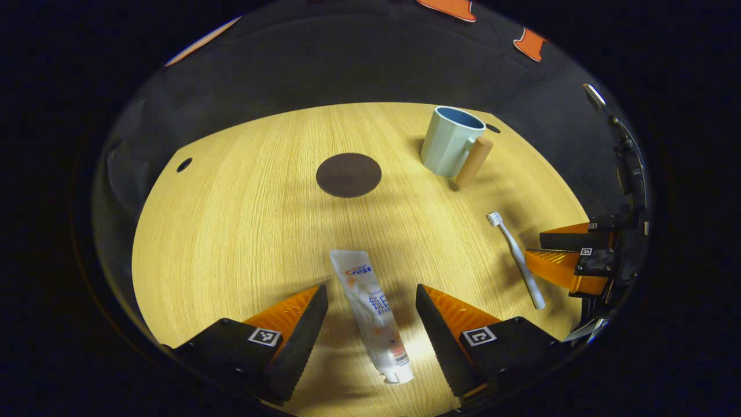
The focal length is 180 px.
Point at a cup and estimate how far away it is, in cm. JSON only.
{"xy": [456, 148], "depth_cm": 18.1}
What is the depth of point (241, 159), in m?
0.240
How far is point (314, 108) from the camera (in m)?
0.333
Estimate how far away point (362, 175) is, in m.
0.221
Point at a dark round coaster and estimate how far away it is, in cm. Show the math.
Location: (348, 174)
Endpoints: (316, 175), (381, 175)
Apparent span = 381 - 316 = 65 px
Actual span ~ 8.0 cm
Distance from the camera = focal length * actual span / apparent span = 180 * 8.0 / 65 = 22.2 cm
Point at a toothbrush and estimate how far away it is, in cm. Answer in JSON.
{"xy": [495, 219], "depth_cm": 18.7}
